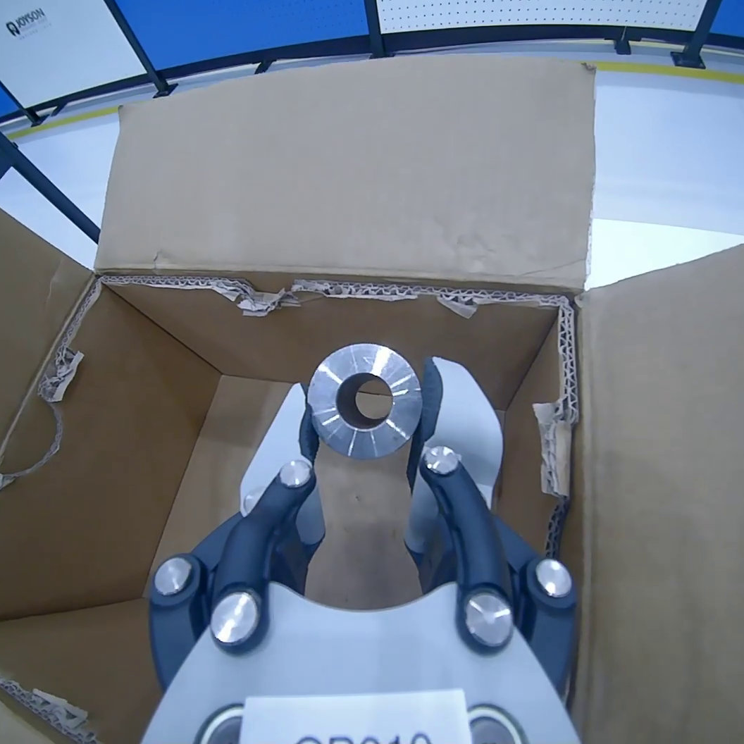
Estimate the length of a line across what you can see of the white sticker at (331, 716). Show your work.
Physical span ≈ 3.5 cm
Opposite edges: (243, 716), (469, 716)
Span in pixels = 469 - 243 = 226 px
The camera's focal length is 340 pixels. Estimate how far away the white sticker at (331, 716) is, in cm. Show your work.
Distance = focal length × physical span / span in pixels = 340 × 3.5 / 226 = 5.3 cm
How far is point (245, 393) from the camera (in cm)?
35.1
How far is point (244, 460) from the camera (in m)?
0.32
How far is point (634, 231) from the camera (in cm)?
35.0
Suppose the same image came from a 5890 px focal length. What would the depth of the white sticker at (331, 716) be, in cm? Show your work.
Distance = focal length × physical span / span in pixels = 5890 × 3.5 / 226 = 91.2 cm
